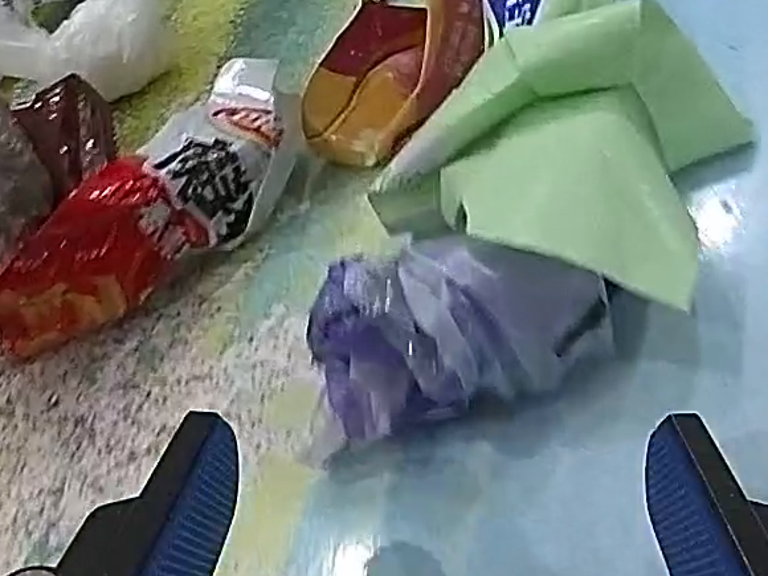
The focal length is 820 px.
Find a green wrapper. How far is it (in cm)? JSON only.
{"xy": [552, 139], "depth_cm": 15.2}
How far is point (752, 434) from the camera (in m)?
0.14
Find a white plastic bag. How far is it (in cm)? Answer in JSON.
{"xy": [118, 37], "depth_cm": 22.7}
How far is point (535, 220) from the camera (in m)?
0.14
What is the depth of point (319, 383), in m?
0.17
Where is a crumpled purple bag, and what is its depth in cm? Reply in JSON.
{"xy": [452, 336], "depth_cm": 13.5}
